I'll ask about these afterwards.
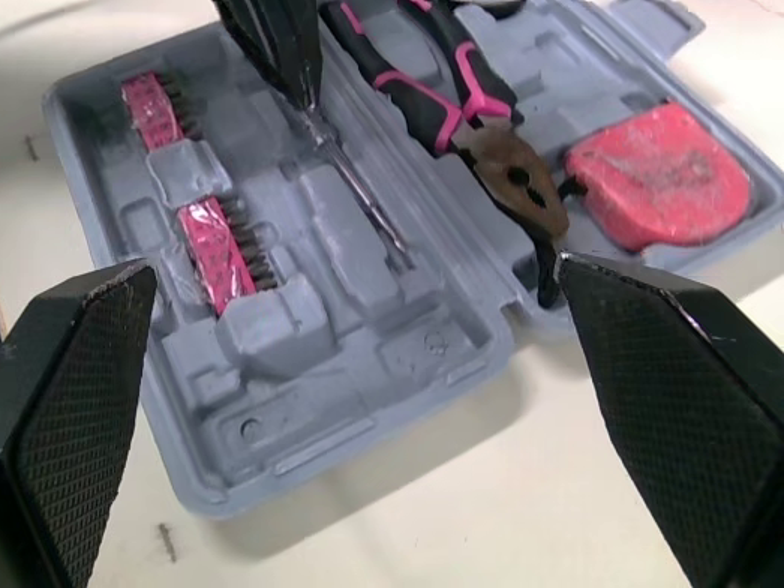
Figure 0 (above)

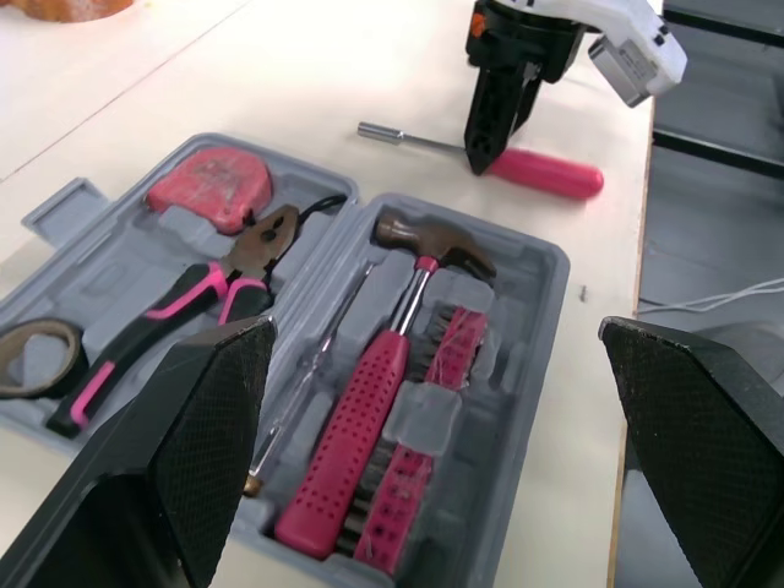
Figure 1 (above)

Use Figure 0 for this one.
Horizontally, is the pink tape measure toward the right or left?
right
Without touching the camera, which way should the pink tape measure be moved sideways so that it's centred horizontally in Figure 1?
right
